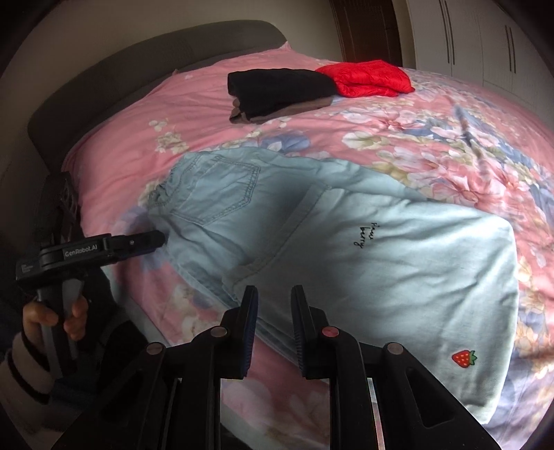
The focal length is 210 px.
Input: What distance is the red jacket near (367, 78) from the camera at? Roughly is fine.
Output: 15 inches from the camera.
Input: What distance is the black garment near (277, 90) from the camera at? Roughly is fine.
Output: 16 inches from the camera.
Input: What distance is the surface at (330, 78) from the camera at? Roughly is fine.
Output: 15 inches from the camera.
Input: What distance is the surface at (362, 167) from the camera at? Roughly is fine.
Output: 9 inches from the camera.
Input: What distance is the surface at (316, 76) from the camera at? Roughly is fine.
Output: 16 inches from the camera.
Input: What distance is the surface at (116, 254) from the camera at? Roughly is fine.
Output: 6 inches from the camera.
